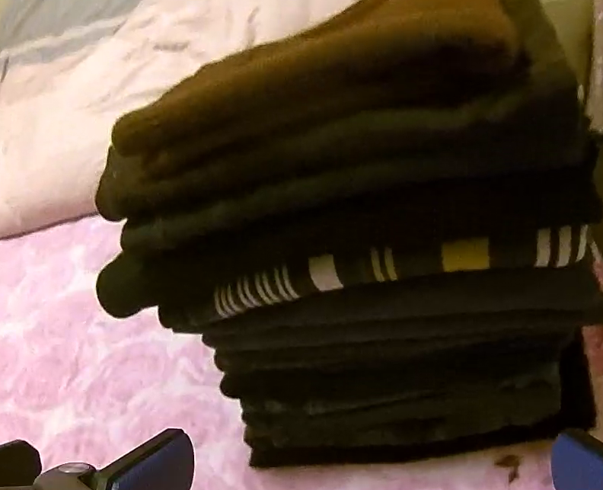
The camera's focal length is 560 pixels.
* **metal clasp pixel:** Metal clasp not found
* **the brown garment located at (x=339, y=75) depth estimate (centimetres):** 30.4
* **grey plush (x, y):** Grey plush not found
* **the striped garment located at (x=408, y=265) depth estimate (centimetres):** 36.5
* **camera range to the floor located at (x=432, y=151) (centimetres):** Not found
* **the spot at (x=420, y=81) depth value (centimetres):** 29.4
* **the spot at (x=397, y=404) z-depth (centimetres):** 47.6
